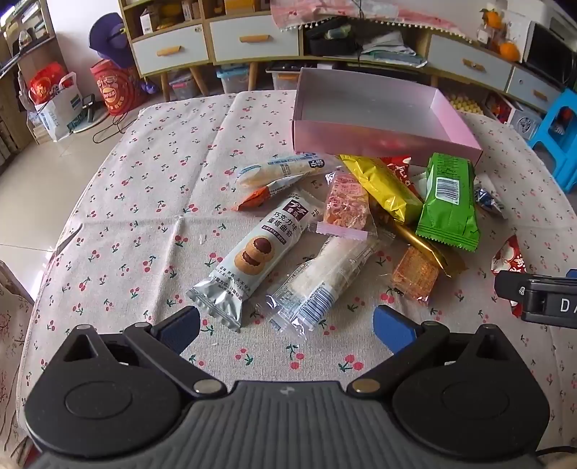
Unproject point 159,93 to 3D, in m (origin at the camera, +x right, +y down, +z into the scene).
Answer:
(-0.702, -0.844, 1.202)

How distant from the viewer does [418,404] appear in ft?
0.161

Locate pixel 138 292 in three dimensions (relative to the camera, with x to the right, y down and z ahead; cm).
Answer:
(-13.9, 4.5, 22.3)

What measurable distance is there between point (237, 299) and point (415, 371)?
0.152 m

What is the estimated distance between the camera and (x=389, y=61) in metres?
0.860

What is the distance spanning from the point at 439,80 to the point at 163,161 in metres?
1.456

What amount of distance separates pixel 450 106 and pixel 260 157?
322mm

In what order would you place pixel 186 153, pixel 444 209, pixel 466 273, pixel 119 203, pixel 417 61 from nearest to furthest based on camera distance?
pixel 444 209 < pixel 466 273 < pixel 119 203 < pixel 186 153 < pixel 417 61

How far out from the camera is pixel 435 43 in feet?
2.484

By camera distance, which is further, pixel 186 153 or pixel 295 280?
pixel 186 153

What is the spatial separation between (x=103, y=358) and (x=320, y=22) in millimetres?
1184

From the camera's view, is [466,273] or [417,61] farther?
[417,61]

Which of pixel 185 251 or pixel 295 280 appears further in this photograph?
pixel 185 251

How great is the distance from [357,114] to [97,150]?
1.233 metres

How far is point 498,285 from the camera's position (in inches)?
5.52

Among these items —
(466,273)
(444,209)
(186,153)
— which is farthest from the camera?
(186,153)

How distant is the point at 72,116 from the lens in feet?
3.675

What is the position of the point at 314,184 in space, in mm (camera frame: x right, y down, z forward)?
(31, -67, 288)

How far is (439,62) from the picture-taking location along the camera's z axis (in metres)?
0.826

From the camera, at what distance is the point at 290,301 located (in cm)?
19.8

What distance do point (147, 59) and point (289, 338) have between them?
1.347m

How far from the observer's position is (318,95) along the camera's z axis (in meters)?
0.409

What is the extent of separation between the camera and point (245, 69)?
3.382 ft
